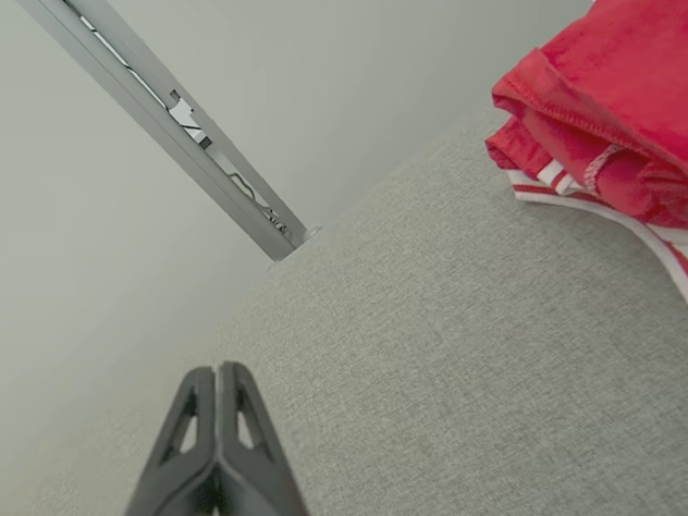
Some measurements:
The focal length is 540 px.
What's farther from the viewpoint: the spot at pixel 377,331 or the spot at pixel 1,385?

The spot at pixel 1,385.

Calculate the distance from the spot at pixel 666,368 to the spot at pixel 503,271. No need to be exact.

95mm.

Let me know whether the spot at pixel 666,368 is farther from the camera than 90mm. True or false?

True.

